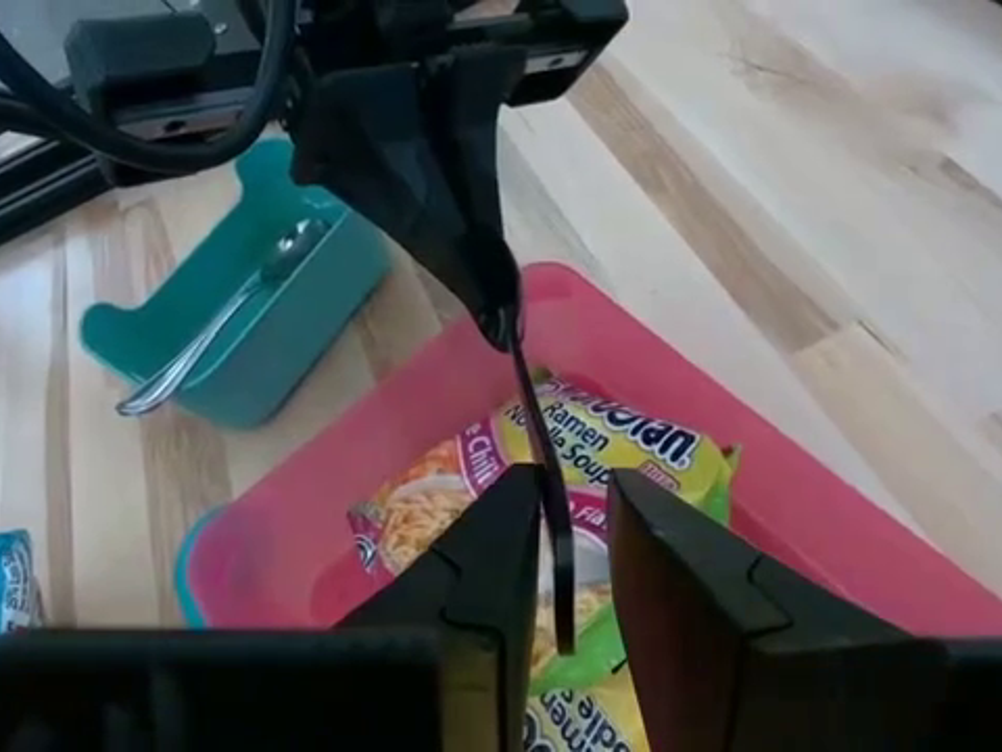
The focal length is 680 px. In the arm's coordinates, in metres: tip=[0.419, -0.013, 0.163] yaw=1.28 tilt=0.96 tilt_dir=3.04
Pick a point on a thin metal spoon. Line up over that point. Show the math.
Thin metal spoon: at (180, 368)
Where the gripper would land: (662, 680)
Gap right in the image: about -0.199 m
Gap up in the image: about 0.128 m
Image right, in the arm's axes = (cos(yaw), sin(yaw)) = (cos(1.28), sin(1.28)) = (0.287, 0.958)
Image up, in the arm's axes = (-sin(yaw), cos(yaw)) = (-0.958, 0.287)
Move = gap right * image right + gap up * image up = -0.199 * (0.287, 0.958) + 0.128 * (-0.958, 0.287) = (-0.180, -0.154) m
Goal = tip + move = (0.419, -0.013) + (-0.180, -0.154) = (0.239, -0.167) m
Length of the move = sqrt((-0.180)^2 + (-0.154)^2) = 0.237 m
Lined up before moving (within 0.02 m)? 0.237 >= 0.02, so no
